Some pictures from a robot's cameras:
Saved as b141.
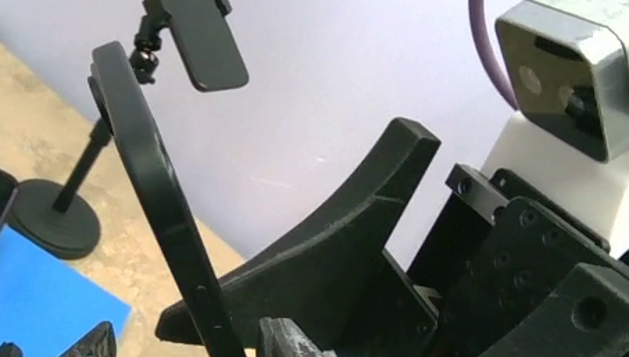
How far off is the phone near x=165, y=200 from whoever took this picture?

Roughly 10.4 cm.

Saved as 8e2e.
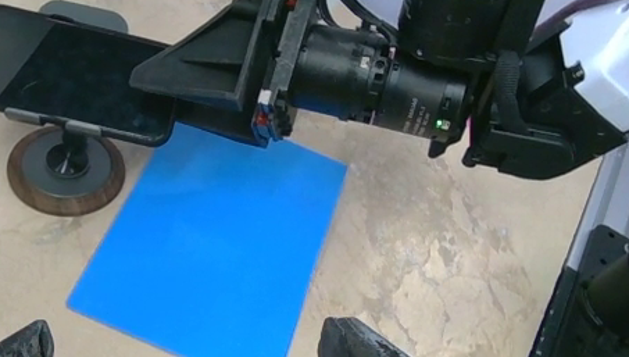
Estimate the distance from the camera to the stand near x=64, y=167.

Estimated at 45.8 cm.

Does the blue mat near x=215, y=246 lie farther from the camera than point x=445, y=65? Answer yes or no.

yes

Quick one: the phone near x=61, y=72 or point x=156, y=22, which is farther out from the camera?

My answer is point x=156, y=22.

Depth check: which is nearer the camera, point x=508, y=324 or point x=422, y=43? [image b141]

That would be point x=508, y=324.

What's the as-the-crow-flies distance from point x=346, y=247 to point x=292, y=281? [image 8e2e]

~6.5 cm

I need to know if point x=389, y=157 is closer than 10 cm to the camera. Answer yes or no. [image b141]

no

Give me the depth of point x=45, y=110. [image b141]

It's roughly 79.5 cm from the lens.

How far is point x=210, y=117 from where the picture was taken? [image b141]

Estimated at 86.7 cm.

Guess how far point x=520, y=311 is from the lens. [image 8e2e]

Maybe 52.9 cm.

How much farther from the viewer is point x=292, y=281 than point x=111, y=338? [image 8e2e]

Looks like 7.8 cm.

